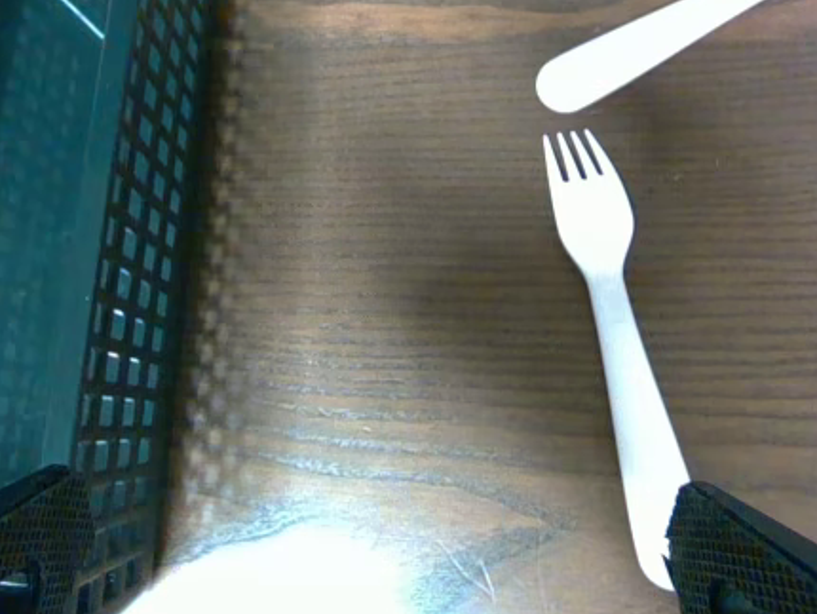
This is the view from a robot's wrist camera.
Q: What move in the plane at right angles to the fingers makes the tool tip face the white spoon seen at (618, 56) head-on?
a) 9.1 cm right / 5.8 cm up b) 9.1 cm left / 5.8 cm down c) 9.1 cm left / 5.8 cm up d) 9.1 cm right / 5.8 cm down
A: a)
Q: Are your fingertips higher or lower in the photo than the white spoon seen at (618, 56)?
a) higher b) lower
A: b)
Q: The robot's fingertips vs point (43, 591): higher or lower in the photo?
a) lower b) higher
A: b)
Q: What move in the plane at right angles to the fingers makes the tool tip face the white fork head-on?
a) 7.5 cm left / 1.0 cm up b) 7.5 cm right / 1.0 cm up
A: b)
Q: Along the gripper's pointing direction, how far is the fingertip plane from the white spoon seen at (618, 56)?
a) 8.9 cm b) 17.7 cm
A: b)
